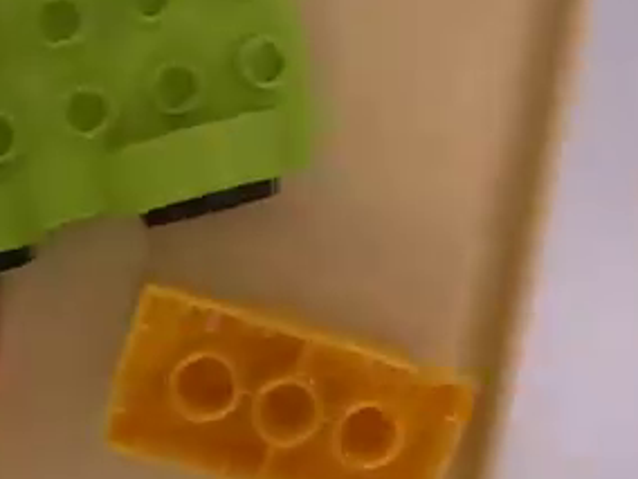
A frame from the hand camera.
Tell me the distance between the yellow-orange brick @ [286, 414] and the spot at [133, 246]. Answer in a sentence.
From the yellow-orange brick @ [286, 414] to the spot at [133, 246] it is 4.9 cm.
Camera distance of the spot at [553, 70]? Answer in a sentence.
The camera depth at the spot at [553, 70] is 18.5 cm.
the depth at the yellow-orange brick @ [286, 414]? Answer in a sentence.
Measured from the camera, the yellow-orange brick @ [286, 414] is 16.9 cm away.
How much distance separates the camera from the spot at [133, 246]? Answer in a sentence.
The distance from the camera to the spot at [133, 246] is 18.5 cm.
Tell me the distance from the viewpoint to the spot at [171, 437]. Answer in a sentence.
In camera coordinates, the spot at [171, 437] has a depth of 16.9 cm.
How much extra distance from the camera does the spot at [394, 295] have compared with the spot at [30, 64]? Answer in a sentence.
The depth offset of the spot at [394, 295] relative to the spot at [30, 64] is 2.8 cm.
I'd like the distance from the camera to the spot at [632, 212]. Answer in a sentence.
From where the picture was taken, the spot at [632, 212] is about 19.0 cm away.
